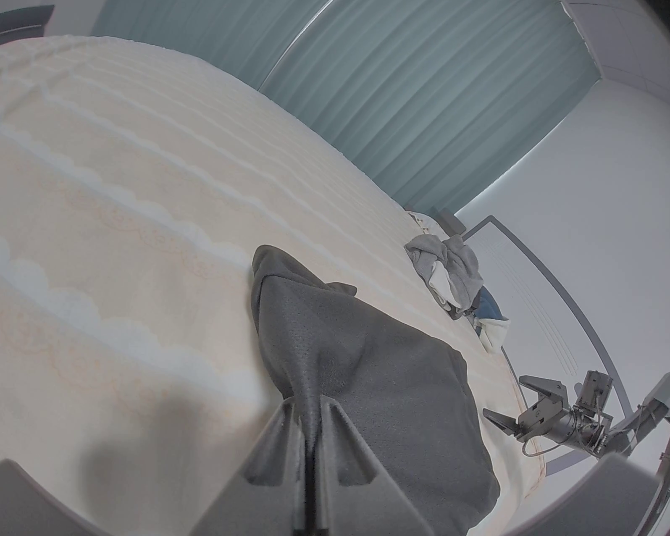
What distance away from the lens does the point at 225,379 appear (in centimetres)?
8.2

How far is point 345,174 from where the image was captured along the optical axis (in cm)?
67.3

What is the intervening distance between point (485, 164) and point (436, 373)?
6.150 feet

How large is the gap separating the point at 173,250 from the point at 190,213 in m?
0.038

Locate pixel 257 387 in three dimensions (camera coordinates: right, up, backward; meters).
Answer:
(-0.036, -0.057, -0.091)

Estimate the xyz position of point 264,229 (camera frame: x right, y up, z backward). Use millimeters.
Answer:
(-59, 33, -177)

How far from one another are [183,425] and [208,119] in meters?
0.358

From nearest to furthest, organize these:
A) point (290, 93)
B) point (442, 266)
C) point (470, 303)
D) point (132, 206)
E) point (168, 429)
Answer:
point (168, 429) → point (132, 206) → point (470, 303) → point (442, 266) → point (290, 93)

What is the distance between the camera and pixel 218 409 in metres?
0.071

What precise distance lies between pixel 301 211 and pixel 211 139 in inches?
5.61

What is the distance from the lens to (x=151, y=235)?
97 mm

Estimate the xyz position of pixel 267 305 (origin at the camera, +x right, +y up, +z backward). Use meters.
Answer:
(-0.035, -0.019, -0.109)

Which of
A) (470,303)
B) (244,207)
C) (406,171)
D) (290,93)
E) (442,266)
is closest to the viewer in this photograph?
(244,207)

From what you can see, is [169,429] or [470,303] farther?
[470,303]

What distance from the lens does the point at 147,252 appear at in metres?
0.090

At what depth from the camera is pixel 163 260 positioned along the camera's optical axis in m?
0.095

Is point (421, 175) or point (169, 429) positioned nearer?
point (169, 429)

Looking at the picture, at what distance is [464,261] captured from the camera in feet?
1.655

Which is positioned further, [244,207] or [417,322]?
[417,322]

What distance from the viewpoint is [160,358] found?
0.221 feet

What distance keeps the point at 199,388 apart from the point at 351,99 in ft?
5.253

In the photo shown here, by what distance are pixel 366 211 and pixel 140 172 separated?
45.2 centimetres

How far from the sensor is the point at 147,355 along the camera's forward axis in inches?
2.52
